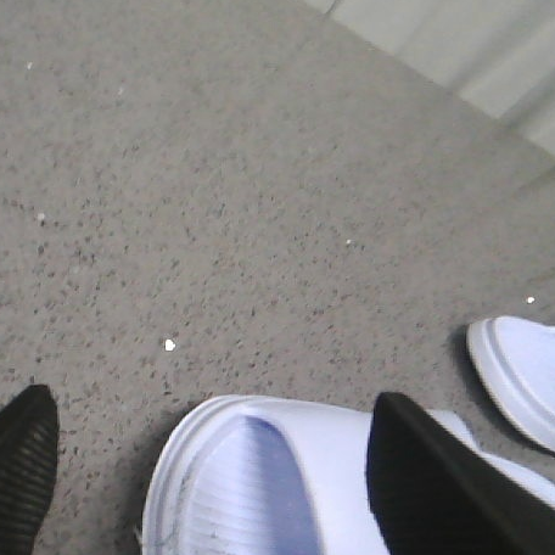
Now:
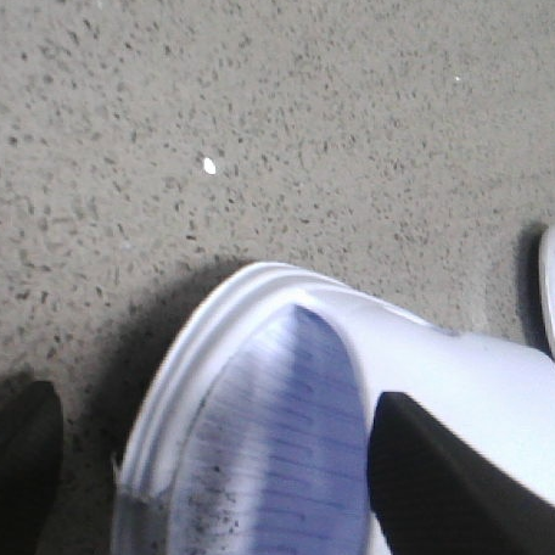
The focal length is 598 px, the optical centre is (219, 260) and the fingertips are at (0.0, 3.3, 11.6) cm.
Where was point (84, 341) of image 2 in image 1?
[108, 475]
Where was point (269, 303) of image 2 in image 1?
[221, 417]
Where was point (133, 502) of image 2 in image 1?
[153, 551]
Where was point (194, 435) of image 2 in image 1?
[187, 508]
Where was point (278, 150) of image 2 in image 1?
[217, 323]
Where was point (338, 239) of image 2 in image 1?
[283, 372]
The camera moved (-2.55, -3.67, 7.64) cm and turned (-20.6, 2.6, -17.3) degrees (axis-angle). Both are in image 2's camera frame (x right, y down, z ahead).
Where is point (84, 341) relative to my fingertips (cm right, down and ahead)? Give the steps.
Same point in image 1: (108, 475)
Lens distortion: small
With the camera's turn undone = (108, 475) rotated by (20.6, -2.6, 17.3) degrees = (61, 211)
Shift in y = 211 - 341 = -130 px
Pixels from centre = 211 - 260 = -49 px
Depth = (focal length * move down - pixels from centre * move ahead) / shift = (598 * (-3.67) - (-49) * 7.64) / (-130) = (-2194.66 - (-374.36)) / (-130) = -1820.3 / (-130) = 14.0 cm
Right of the camera = (x - centre x) * depth / focal length = (84 - 219) * 14.0 / 598 = -3.2 cm
Down from the camera = (y - centre y) * depth / focal length = (341 - 260) * 14.0 / 598 = 1.9 cm
From the fingertips = (right, down, depth) - fingertips = (-3.2, 1.9, 14.0) - (0.0, 3.3, 11.6) = (-3.2, -1.4, 2.4) cm
Would the fingertips close on that exact spot? no
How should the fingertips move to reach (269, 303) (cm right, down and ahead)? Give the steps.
Same point in image 1: (221, 417)
Lens distortion: small
With the camera's turn undone = (221, 417) rotated by (20.6, -2.6, 17.3) degrees = (181, 191)
Shift in y = 191 - 303 = -112 px
Pixels from centre = 191 - 260 = -69 px
Depth = (focal length * move down - pixels from centre * move ahead) / shift = (598 * (-3.67) - (-69) * 7.64) / (-112) = (-2194.66 - (-527.16)) / (-112) = -1667.5 / (-112) = 14.9 cm
Right of the camera = (x - centre x) * depth / focal length = (269 - 219) * 14.9 / 598 = 1.2 cm
Down from the camera = (y - centre y) * depth / focal length = (303 - 260) * 14.9 / 598 = 1.1 cm
From the fingertips = (right, down, depth) - fingertips = (1.2, 1.1, 14.9) - (0.0, 3.3, 11.6) = (1.2, -2.2, 3.3) cm
Would the fingertips close on that exact spot? no
